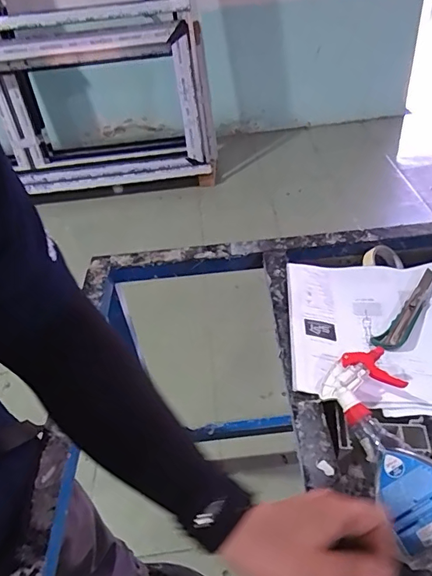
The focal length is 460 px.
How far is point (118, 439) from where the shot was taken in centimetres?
40.5

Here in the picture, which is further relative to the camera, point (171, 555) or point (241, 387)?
point (241, 387)

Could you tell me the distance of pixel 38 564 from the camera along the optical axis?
19.27 inches

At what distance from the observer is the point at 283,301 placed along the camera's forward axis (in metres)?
0.772

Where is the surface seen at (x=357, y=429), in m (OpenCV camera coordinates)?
(0.187, 0.187, 0.581)

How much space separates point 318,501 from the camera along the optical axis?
353 millimetres

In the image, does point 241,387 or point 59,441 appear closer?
point 59,441

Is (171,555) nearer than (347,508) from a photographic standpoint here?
No

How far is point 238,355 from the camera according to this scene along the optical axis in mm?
1790

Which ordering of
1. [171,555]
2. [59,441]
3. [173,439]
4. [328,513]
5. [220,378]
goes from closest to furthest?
[328,513] < [173,439] < [59,441] < [171,555] < [220,378]

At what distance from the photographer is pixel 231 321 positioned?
71.81 inches

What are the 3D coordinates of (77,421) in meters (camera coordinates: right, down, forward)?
(-0.123, 0.120, 0.408)

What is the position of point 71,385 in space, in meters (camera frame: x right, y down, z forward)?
(-0.128, 0.087, 0.408)

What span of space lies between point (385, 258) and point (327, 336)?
0.860 feet

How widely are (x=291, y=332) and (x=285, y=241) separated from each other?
0.850 feet

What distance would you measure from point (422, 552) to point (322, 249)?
56.4cm

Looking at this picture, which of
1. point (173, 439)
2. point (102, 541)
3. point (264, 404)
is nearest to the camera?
point (173, 439)

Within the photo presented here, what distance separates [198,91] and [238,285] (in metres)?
1.337

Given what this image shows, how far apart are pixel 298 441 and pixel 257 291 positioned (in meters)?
1.427

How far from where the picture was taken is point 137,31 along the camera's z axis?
2578mm

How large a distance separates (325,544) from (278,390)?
4.498 ft

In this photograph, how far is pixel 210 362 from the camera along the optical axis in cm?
180.8

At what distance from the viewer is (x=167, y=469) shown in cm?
39.8
